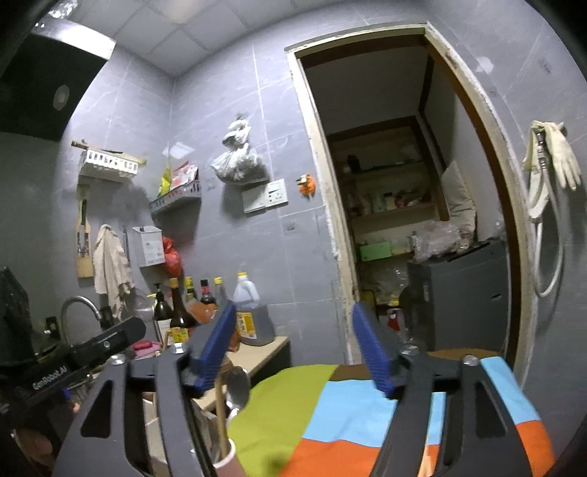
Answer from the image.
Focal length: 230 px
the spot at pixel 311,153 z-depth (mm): 743
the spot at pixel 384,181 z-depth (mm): 1864
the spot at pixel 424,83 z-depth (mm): 1151
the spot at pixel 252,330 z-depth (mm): 696
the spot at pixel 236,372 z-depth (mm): 183
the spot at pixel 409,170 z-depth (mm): 1761
